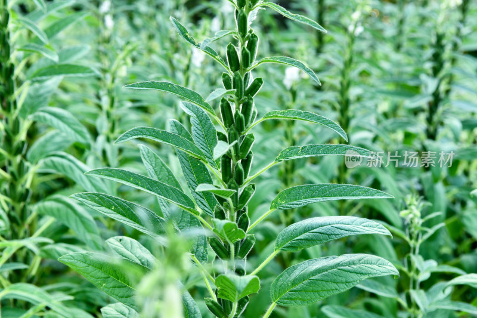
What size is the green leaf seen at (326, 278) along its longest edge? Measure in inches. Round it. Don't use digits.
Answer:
Four inches.
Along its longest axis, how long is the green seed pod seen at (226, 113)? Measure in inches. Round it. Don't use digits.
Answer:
One inch.
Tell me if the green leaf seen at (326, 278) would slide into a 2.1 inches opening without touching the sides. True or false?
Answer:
True.
